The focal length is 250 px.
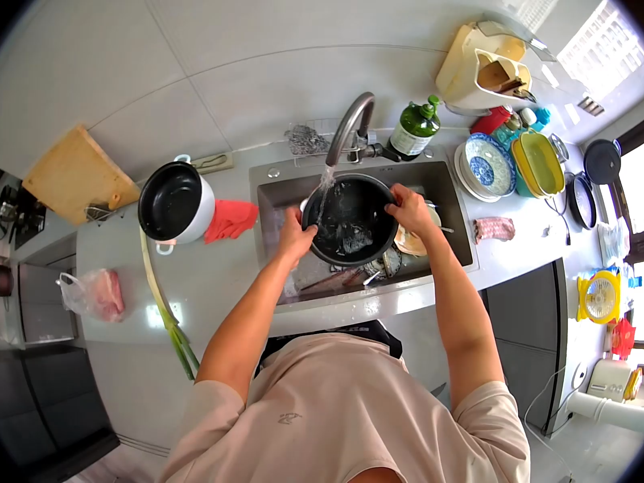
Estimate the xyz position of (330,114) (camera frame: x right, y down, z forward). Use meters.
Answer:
(0.022, -0.345, 0.610)

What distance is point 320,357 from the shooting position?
42.0cm

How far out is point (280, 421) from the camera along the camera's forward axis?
24.3cm

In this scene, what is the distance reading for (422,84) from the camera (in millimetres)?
541

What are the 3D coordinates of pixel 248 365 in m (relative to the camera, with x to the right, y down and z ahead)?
(-0.119, 0.198, 0.350)

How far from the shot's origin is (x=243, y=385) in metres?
0.322

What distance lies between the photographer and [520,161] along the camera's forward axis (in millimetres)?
623

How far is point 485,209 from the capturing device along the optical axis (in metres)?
0.742

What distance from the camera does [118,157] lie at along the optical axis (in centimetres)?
64.2

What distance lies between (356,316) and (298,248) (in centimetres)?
29.8

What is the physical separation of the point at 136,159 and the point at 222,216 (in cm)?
43.5

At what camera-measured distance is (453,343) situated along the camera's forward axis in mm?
358

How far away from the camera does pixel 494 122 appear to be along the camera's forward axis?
648 millimetres

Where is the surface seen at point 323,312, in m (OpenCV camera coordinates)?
(0.005, 0.197, 0.667)

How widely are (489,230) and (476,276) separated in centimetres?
16.1

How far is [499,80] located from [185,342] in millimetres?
1044

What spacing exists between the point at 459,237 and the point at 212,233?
777mm
